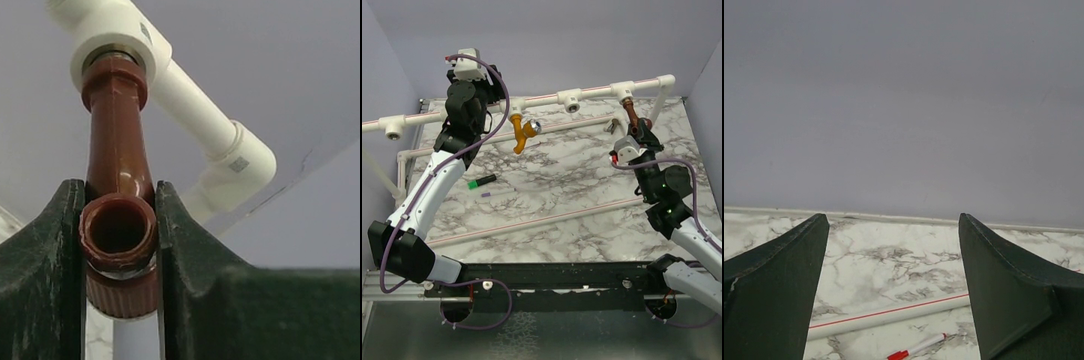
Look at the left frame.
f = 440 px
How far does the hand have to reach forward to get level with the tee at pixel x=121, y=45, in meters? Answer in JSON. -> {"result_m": 0.063}
